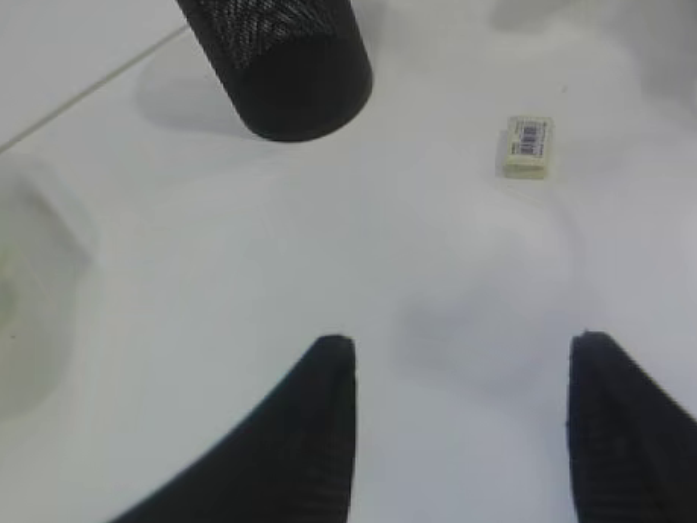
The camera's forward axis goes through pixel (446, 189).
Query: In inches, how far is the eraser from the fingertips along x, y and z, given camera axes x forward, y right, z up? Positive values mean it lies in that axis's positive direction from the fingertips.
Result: (9.8, 1.4, 2.1)
